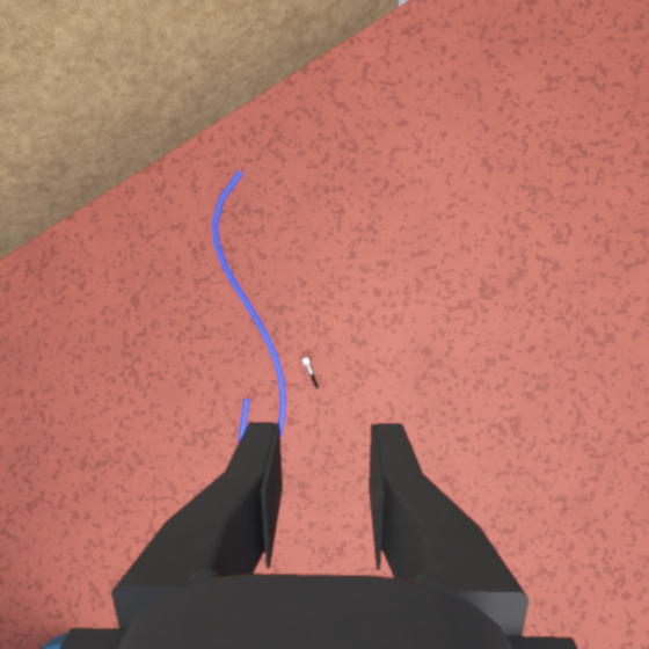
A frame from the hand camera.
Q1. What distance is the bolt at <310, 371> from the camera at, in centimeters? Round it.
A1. The bolt at <310, 371> sits about 40 centimeters away.

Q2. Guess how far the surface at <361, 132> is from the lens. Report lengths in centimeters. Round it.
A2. The depth is 41 centimeters.

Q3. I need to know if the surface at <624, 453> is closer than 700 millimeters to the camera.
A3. Yes

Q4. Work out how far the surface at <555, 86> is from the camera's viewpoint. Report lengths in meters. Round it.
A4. The camera is 0.40 meters from the surface at <555, 86>.

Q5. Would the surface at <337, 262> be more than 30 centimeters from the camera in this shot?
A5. Yes

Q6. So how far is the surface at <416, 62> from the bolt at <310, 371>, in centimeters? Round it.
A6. Best guess: 29 centimeters.

